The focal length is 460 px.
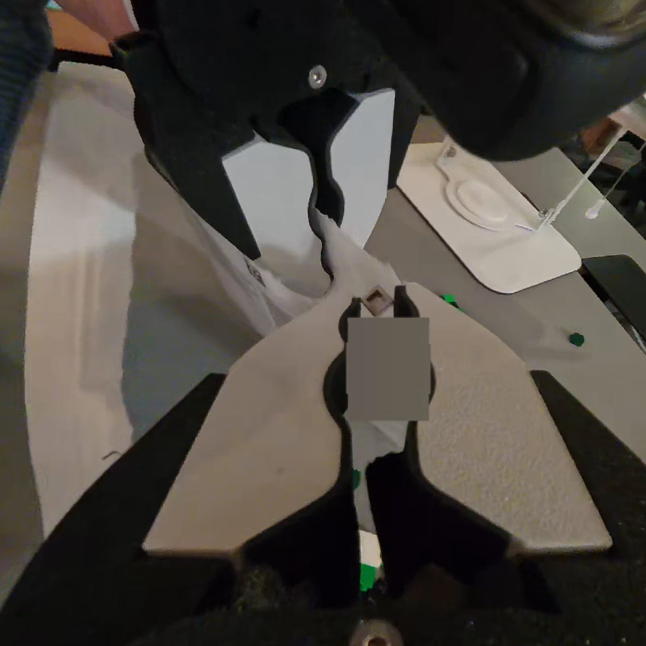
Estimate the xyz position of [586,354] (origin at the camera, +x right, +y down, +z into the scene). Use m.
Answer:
(0.244, 0.029, 0.392)

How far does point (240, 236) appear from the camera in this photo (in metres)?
0.152

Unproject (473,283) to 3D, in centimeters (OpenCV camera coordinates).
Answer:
(14.3, -3.6, 41.5)

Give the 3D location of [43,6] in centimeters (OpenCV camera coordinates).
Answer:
(-9.0, -10.4, 16.9)

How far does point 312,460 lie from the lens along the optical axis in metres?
0.077

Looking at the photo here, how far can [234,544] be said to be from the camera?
0.215 feet

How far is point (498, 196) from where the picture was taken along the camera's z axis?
49.9 cm

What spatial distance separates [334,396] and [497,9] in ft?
0.222

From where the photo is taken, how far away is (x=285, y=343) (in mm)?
105

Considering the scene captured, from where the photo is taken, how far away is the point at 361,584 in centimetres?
23.3

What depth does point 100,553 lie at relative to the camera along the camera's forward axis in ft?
0.220

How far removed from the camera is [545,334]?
0.396m

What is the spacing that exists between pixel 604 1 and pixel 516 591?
0.070 meters

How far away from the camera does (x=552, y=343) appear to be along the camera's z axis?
39.1cm
